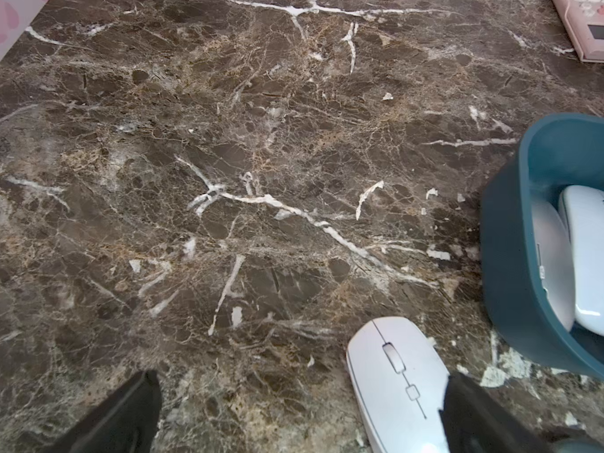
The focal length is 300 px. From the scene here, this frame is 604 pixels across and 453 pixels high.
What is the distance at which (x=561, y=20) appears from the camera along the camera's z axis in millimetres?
343

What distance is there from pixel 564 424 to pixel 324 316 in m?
0.167

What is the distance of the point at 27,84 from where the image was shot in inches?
10.47

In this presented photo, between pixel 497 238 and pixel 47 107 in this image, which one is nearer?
pixel 497 238

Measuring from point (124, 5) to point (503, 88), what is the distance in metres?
0.403

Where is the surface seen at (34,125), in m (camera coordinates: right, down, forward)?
(-0.230, -0.082, 0.251)

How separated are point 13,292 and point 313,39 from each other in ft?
1.068

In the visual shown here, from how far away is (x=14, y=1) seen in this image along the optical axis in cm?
31.9

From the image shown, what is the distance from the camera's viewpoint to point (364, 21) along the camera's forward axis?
1.060ft

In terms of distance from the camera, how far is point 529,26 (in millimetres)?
336

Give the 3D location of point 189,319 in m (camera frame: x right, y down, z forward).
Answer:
(-0.077, 0.059, 0.205)

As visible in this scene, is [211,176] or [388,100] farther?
[388,100]

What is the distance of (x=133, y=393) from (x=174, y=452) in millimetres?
132

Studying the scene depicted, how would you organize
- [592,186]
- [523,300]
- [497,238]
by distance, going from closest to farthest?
[523,300] < [497,238] < [592,186]

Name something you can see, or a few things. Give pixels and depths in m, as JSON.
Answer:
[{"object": "white mouse", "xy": [393, 381], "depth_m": 0.177}, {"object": "box", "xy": [509, 248], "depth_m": 0.186}]

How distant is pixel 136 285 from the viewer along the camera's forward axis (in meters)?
0.211

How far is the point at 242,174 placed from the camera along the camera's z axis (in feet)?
0.811

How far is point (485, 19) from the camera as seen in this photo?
33.6 cm
